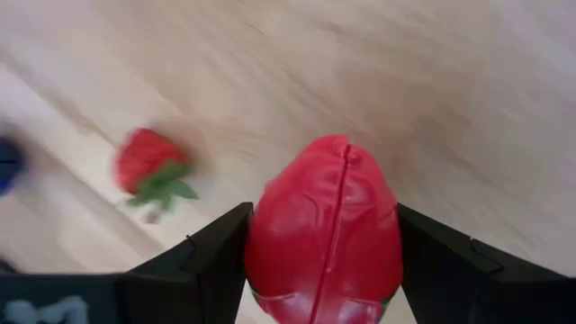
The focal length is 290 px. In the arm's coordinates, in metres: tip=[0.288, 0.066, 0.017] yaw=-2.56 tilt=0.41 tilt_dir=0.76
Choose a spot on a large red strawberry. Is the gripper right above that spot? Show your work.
Large red strawberry: at (324, 229)
Going straight down, the gripper lands at: (317, 212)
Offset right in the picture: about 0.012 m
Offset up in the picture: about 0.020 m, after correcting for the viewing angle (in raw pixels, the point is below the landing spot)
Picture right, in the arm's axes = (cos(yaw), sin(yaw)) = (cos(-2.56), sin(-2.56)) = (-0.836, -0.549)
Picture up, in the arm's axes = (-sin(yaw), cos(yaw)) = (0.549, -0.836)
Move = offset right * picture right + offset up * picture up = 0.012 * (-0.836, -0.549) + 0.020 * (0.549, -0.836) = (0.001, -0.023) m
Goal = tip + move = (0.288, 0.066) + (0.001, -0.023) = (0.289, 0.043) m
Length of the move = sqrt(0.001^2 + (-0.023)^2) = 0.023 m
Lined up (within 0.02 m)? 0.023 >= 0.02, so no
